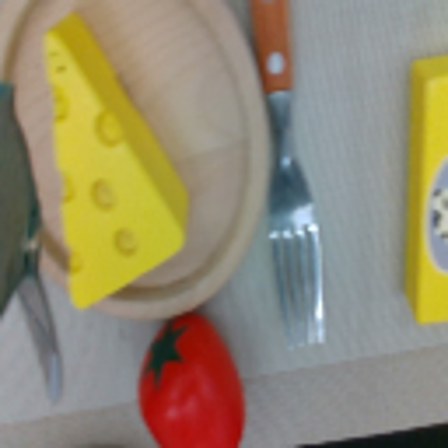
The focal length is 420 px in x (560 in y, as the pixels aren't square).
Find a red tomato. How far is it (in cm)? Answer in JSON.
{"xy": [190, 386], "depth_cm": 21.1}
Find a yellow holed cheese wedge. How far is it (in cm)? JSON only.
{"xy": [124, 208], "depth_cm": 18.2}
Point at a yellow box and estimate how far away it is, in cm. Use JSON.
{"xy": [428, 260], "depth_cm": 21.8}
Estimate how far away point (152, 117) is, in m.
0.201
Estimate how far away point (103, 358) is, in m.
0.250
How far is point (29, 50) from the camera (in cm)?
19.4
